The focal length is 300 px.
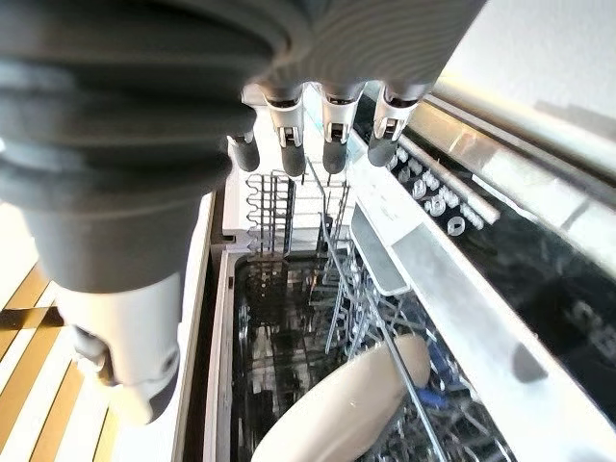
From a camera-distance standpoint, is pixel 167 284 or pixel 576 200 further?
pixel 576 200

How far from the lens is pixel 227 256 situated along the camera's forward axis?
0.562m

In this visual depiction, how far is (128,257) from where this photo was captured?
2.18 inches

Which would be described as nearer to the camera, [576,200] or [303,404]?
[576,200]

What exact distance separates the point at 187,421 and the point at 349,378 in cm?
25.7

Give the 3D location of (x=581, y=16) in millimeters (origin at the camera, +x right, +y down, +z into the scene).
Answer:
(116, -92, 118)

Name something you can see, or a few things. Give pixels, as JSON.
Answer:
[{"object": "cream plate", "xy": [337, 404]}]

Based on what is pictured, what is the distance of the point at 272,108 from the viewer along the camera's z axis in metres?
0.138

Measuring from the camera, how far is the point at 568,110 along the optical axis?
5.26 inches

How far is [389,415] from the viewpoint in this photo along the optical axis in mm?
219

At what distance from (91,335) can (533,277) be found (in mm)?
112

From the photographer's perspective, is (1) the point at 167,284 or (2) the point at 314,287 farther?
(2) the point at 314,287

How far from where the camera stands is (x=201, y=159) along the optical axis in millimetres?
56

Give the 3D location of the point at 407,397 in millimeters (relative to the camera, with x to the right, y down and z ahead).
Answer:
(77, 102, 205)

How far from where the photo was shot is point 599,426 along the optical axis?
0.217ft

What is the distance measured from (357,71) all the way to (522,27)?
0.419ft

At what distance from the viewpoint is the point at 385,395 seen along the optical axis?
0.197m

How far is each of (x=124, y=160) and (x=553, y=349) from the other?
10.4cm
